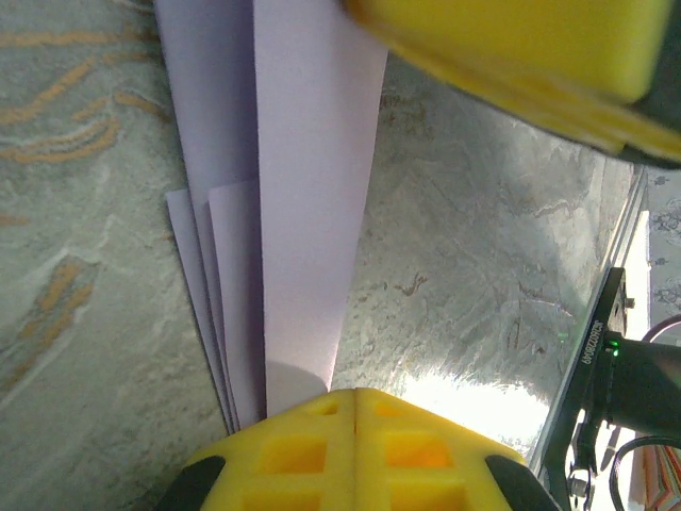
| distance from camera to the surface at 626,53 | 0.05 meters |
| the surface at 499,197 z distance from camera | 0.16 meters |
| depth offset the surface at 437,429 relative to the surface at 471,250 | -0.08 meters |
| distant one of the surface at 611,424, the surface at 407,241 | The surface at 611,424 |
